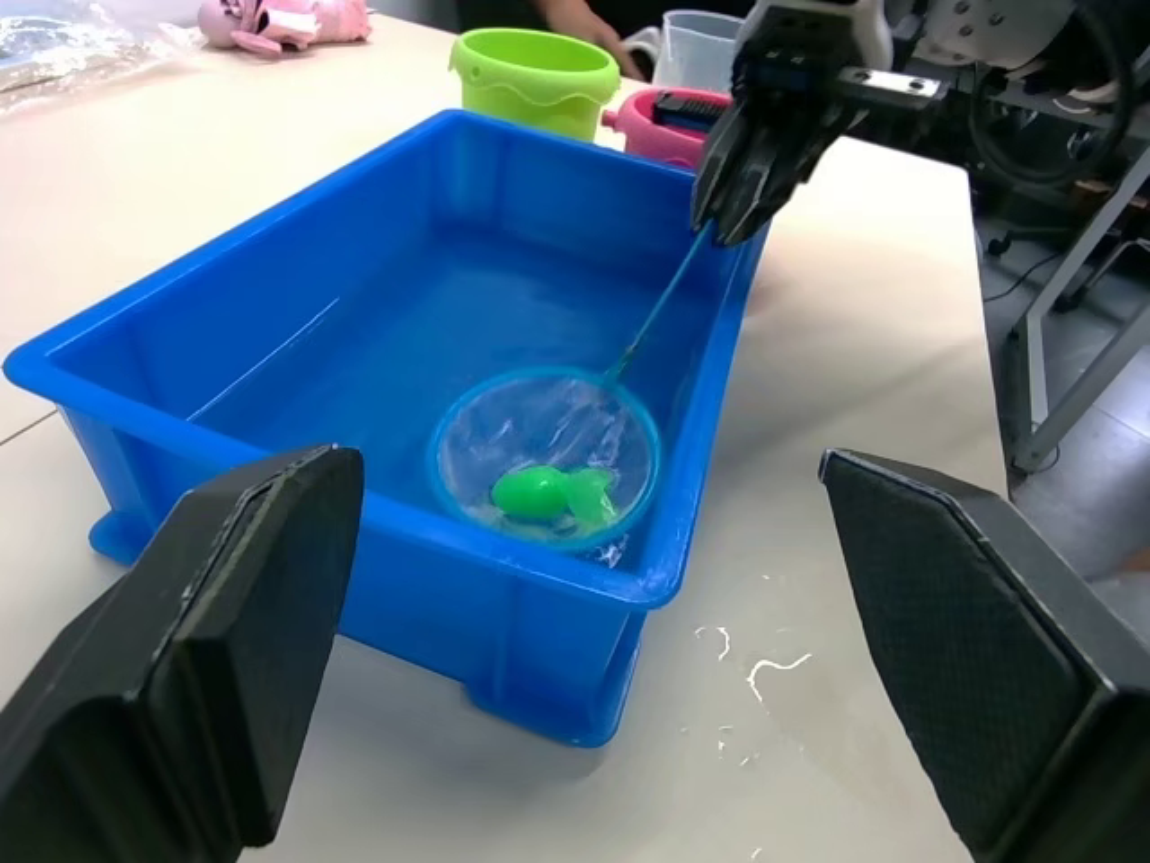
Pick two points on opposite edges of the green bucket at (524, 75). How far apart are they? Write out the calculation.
Physical span: about 10.2 cm
Edge pixels: (452, 56), (610, 98)
Span in pixels = sqrt((610 - 452)^2 + (98 - 56)^2) = 163 px
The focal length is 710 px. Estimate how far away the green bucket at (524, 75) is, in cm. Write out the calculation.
Depth = focal length * physical span / span in pixels = 710 * 10.2 / 163 = 44.4 cm
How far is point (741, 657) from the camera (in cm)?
21.5
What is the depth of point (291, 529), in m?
0.069
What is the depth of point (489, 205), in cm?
39.2
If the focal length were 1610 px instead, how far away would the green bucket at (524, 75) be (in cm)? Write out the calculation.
Depth = focal length * physical span / span in pixels = 1610 * 10.2 / 163 = 100.7 cm
